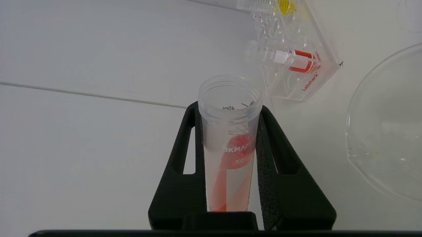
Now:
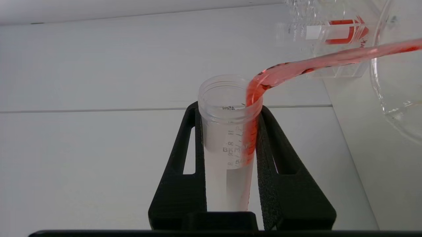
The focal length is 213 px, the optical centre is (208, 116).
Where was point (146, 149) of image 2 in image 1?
[89, 142]
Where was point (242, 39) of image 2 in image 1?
[204, 39]
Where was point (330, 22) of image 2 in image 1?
[295, 51]
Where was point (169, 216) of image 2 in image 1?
on the gripper
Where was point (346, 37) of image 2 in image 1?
[304, 67]
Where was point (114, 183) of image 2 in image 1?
[42, 179]
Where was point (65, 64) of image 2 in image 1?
out of view
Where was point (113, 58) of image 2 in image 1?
[52, 24]
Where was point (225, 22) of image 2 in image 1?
[188, 16]
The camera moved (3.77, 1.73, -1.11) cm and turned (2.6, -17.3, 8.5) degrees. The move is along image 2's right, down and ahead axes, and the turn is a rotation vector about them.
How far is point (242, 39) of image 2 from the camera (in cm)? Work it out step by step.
Same point in image 1: (204, 39)
Lens distortion: small
With the camera's turn undone = (204, 39) rotated by (-2.6, 17.3, -8.5) degrees = (258, 44)
Disparity in x = 258 - 242 = 16 px
Pixels from centre = 258 - 208 = 50 px
Depth = (focal length × move right - pixels from centre × move ahead) / disparity = (213 × 3.77 - 50 × (-1.11)) / 16 = (803.01 - (-55.5)) / 16 = 858.51 / 16 = 53.7 cm
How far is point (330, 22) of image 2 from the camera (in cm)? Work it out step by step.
Same point in image 1: (295, 51)
Lens distortion: small
With the camera's turn undone = (295, 51) rotated by (-2.6, 17.3, -8.5) degrees = (368, 31)
Disparity in x = 368 - 330 = 38 px
Pixels from centre = 368 - 208 = 160 px
Depth = (focal length × move right - pixels from centre × move ahead) / disparity = (213 × 3.77 - 160 × (-1.11)) / 38 = (803.01 - (-177.6)) / 38 = 980.61 / 38 = 25.8 cm
